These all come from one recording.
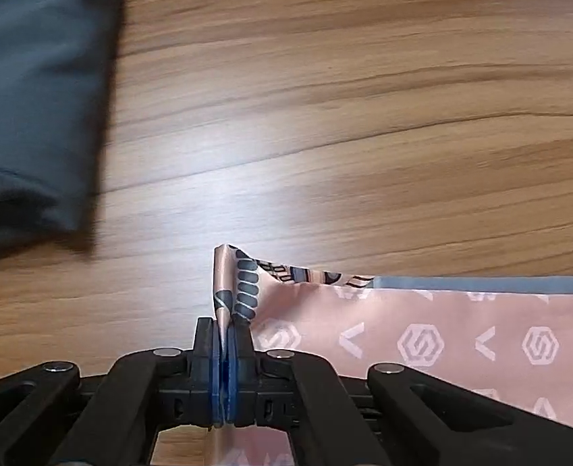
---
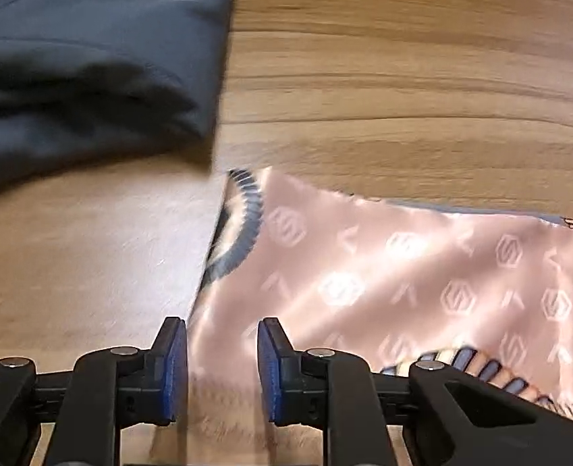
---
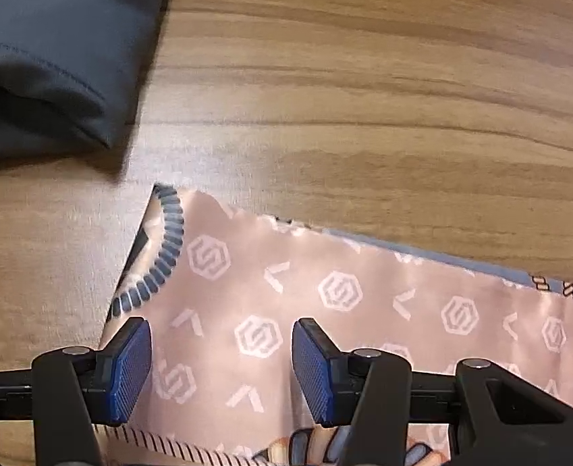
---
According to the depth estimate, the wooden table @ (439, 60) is 27.8 centimeters from the camera.
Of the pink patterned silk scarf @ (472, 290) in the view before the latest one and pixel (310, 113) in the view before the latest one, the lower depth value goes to the pink patterned silk scarf @ (472, 290) in the view before the latest one.
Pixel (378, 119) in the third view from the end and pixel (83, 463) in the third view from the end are 20.3 centimeters apart.
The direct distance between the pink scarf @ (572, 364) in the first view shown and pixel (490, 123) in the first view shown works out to 11.9 centimeters.
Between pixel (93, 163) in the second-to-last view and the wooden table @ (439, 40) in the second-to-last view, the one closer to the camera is pixel (93, 163) in the second-to-last view.
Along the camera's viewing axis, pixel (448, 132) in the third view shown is 25.4 centimeters out.
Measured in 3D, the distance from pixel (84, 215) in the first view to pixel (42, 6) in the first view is 10.6 centimeters.
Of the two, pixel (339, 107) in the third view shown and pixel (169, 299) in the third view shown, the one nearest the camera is pixel (169, 299) in the third view shown.
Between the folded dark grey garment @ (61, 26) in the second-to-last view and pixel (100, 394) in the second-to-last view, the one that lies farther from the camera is the folded dark grey garment @ (61, 26) in the second-to-last view.
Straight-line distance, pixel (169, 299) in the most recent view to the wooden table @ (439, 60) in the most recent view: 20.7 centimeters.
